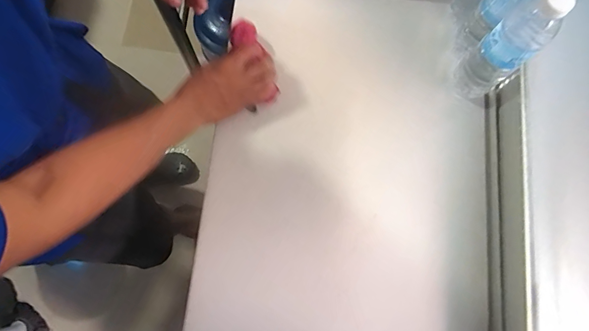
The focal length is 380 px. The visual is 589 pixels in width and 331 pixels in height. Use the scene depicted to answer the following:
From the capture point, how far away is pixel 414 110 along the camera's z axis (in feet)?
2.066

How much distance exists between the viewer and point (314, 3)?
2.160 ft

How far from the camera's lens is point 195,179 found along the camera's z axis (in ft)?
4.589

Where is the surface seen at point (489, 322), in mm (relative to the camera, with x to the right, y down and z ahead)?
(270, 217, 549)

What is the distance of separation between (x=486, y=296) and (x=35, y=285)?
55.27 inches

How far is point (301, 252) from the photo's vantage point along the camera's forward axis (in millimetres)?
573

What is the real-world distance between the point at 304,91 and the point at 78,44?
0.353 metres

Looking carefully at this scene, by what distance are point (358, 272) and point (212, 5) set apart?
34.20 inches

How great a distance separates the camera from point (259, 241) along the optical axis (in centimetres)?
57.5

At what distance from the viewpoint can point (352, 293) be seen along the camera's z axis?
556 mm

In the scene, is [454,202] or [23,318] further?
[23,318]

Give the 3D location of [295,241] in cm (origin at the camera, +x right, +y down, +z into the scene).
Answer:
(0.2, 11.3, 57.5)

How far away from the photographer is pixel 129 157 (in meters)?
0.437

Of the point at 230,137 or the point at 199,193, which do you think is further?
the point at 199,193

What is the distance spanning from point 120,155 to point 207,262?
0.213 meters

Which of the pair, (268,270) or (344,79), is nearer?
(268,270)

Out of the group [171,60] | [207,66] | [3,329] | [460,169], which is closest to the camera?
[207,66]

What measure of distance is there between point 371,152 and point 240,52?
252 millimetres

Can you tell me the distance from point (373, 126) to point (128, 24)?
1.324m

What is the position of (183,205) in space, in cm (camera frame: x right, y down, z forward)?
(-40.2, 14.4, 137.8)

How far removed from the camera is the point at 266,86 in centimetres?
57.7

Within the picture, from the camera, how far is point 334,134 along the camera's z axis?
2.002ft

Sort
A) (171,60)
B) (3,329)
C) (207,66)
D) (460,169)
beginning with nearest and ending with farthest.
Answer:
(207,66) < (460,169) < (3,329) < (171,60)
